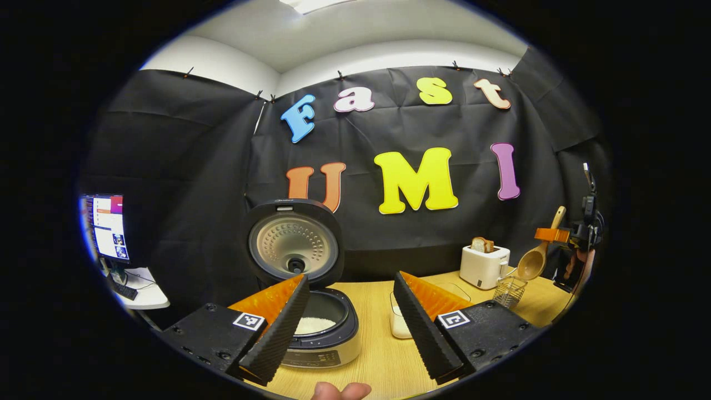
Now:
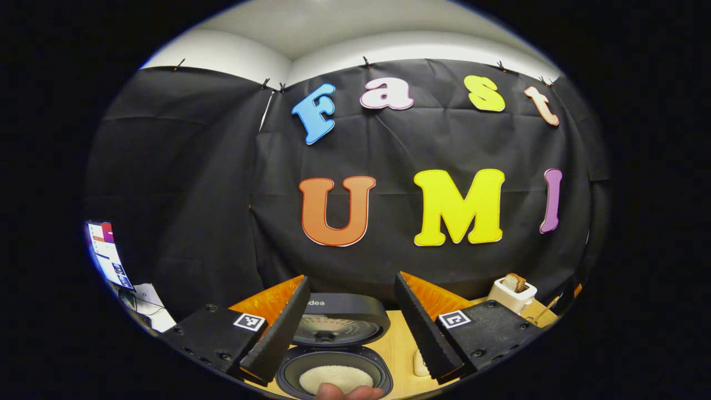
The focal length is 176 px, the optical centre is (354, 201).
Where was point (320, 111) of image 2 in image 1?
[303, 117]
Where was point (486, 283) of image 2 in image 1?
[454, 248]
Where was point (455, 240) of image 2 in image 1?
[414, 207]
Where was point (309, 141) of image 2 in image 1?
[294, 140]
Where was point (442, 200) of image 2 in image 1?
[398, 175]
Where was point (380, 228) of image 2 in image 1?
[351, 201]
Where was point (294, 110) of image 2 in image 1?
[283, 116]
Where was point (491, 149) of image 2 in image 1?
[438, 133]
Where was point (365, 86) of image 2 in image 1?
[338, 95]
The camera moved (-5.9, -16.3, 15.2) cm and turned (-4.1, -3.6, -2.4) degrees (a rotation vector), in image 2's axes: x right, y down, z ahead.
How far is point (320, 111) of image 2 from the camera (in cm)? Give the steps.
In image 1: (303, 117)
Lens distortion: too large to triangulate
Depth ~ 72.7 cm
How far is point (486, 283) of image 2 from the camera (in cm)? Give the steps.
In image 1: (454, 248)
Lens distortion: too large to triangulate
Depth ~ 46.9 cm
